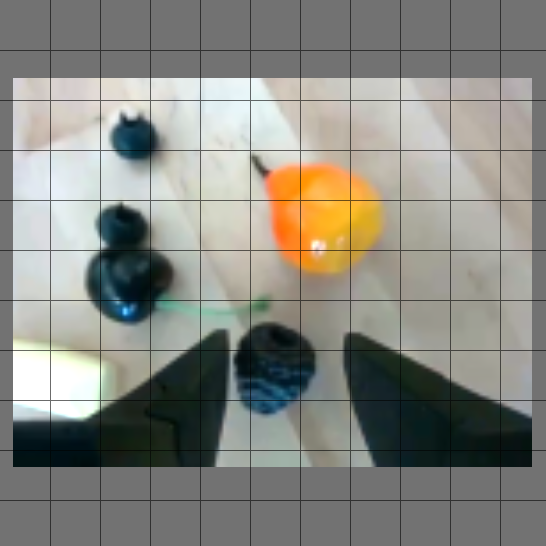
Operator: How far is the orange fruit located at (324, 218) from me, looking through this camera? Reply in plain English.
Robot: 3.7 inches from the camera.
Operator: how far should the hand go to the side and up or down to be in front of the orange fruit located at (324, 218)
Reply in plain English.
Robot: The offset is 0.3 inches to the right and 1.5 inches up.
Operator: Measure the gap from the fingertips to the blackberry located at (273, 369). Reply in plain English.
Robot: 0.5 inches away.
